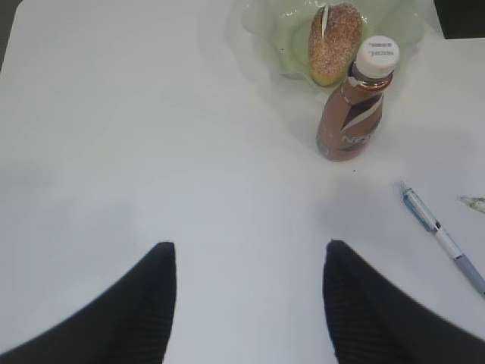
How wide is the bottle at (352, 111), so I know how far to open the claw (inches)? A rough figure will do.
2in
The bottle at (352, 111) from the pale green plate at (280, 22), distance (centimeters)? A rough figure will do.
23cm
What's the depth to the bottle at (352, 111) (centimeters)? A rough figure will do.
35cm
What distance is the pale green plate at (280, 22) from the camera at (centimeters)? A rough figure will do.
51cm
